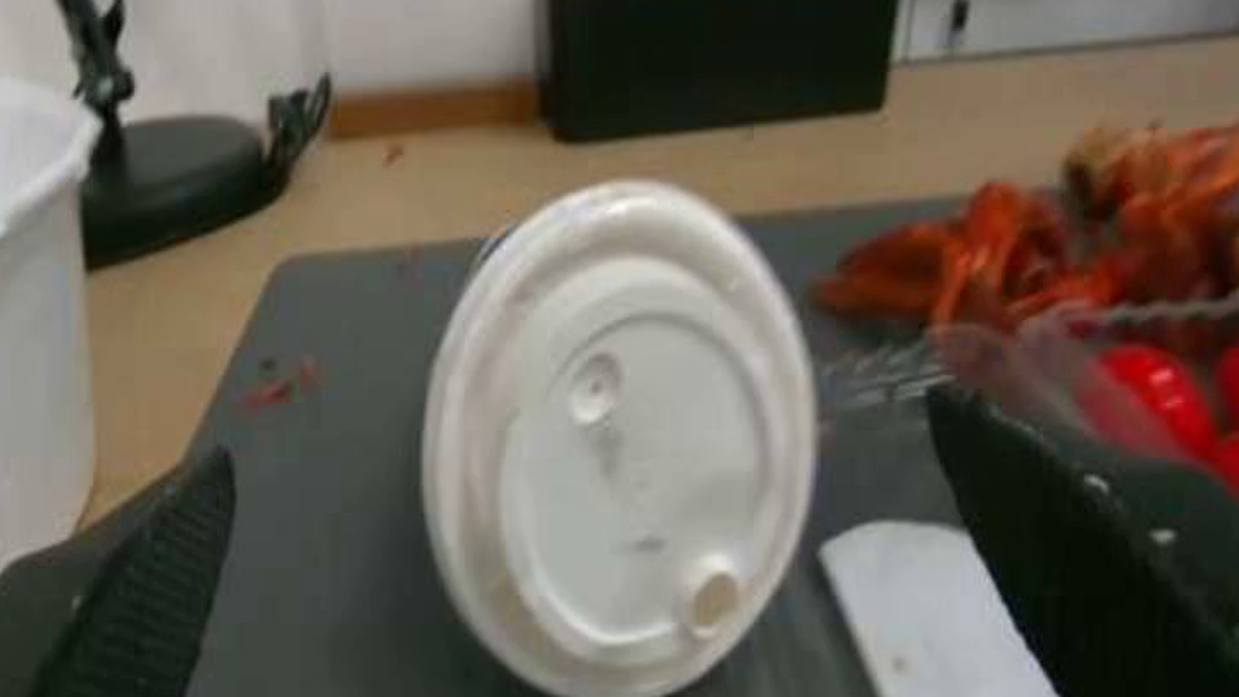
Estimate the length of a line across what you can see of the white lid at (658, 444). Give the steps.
Actual size ≈ 8.8 cm
Edges: (424, 444), (814, 444)
Size in pixels = 814 - 424 = 390 px
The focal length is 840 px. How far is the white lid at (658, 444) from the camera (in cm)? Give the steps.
Distance from the camera = focal length · actual size / size in pixels = 840 · 8.8 / 390 = 19.0 cm
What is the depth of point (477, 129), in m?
0.595
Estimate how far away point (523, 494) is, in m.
0.173
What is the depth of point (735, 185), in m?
0.475
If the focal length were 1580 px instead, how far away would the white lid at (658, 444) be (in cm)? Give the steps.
Distance from the camera = focal length · actual size / size in pixels = 1580 · 8.8 / 390 = 35.7 cm
